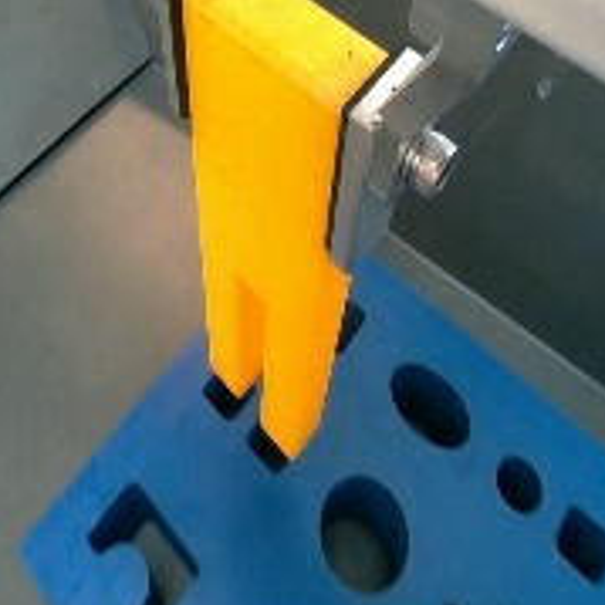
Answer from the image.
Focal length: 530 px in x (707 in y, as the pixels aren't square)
[request] Let me know the depth of pixel (92,583). I need it in inches. Answer in JSON.
[reply] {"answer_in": 9.5}
[request] Find the depth of pixel (65,535). I need it in inches. Answer in JSON.
[reply] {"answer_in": 9.8}
[request] Compute the depth of pixel (461,38) in camera coordinates. I need it in inches. Answer in JSON.
[reply] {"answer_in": 3.9}
[request] Compute the depth of pixel (35,207) in camera coordinates. I need it in inches. Answer in JSON.
[reply] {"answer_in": 15.7}
[request] distance from pixel (52,528) to pixel (35,207)? I need it in inches. Answer in JSON.
[reply] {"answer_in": 8.8}
